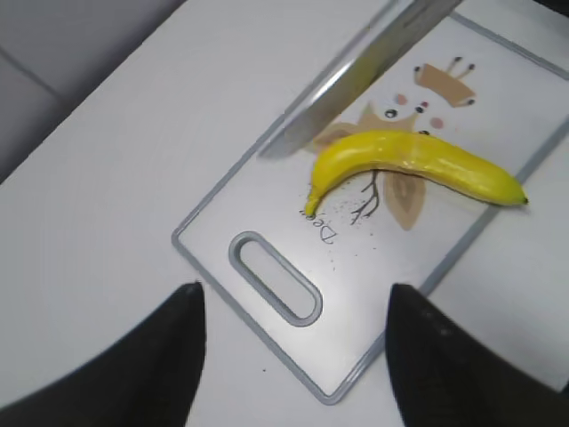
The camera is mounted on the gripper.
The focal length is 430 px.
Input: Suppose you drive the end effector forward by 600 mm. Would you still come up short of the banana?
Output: No.
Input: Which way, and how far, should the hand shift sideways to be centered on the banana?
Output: 111 mm to the right.
